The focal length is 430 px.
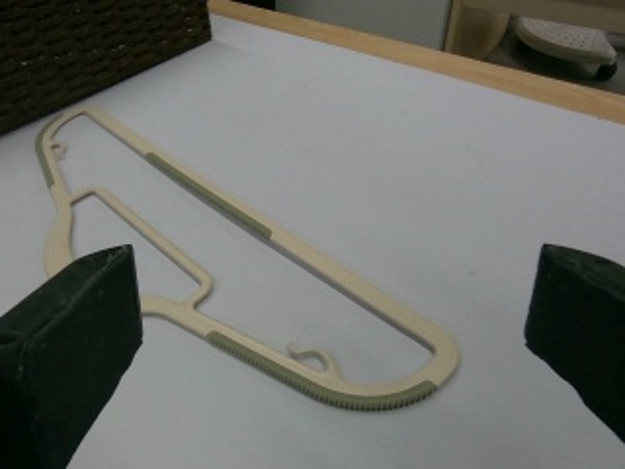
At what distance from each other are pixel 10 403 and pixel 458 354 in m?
0.206

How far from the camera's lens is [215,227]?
294 mm

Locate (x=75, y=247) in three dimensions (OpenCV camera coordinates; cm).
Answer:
(-16.5, 0.9, 28.6)

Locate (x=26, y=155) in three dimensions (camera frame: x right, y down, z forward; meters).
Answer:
(-0.255, -0.071, 0.365)

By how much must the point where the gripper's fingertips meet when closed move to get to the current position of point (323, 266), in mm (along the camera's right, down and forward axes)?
(3, 14, 153)

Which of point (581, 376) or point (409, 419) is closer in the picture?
point (581, 376)

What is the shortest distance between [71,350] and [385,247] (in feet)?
0.747

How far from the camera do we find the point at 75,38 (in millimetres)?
397

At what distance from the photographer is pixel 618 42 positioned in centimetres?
178.6

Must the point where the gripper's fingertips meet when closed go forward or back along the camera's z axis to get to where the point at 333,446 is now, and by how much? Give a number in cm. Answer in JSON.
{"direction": "forward", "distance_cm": 8.0}

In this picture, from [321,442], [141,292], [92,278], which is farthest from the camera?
[141,292]

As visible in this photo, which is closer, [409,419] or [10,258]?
[409,419]

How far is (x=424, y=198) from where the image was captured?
0.307 metres

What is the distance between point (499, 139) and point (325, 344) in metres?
0.235

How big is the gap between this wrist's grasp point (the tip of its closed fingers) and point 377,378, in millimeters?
125

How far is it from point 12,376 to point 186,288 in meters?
0.206

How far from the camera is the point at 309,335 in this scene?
0.233 meters

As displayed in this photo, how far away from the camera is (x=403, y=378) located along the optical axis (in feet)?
0.703

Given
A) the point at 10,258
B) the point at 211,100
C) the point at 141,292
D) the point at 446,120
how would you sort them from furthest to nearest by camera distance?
the point at 211,100
the point at 446,120
the point at 10,258
the point at 141,292

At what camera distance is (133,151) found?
0.363 metres

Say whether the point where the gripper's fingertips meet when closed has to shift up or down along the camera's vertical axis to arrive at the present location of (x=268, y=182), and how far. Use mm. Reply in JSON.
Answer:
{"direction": "up", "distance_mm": 46}

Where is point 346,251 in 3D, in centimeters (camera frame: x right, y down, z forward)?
(2.2, 1.1, 27.5)

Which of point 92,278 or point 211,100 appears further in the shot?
point 211,100

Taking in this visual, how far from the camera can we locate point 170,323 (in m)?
0.240

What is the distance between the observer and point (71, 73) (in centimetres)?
40.7

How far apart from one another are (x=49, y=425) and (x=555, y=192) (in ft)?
1.079

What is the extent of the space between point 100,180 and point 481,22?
1626 millimetres
